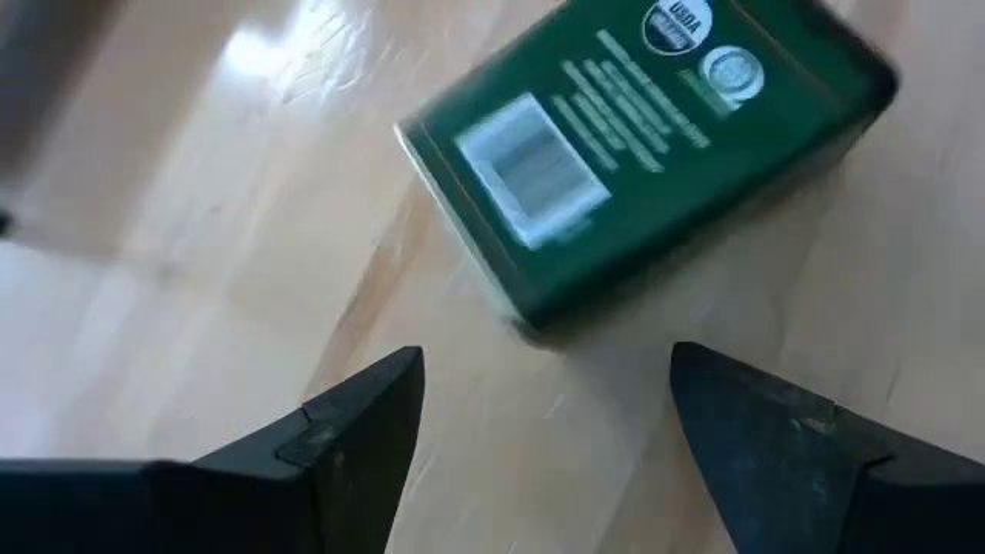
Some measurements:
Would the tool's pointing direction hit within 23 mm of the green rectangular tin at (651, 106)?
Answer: Nope
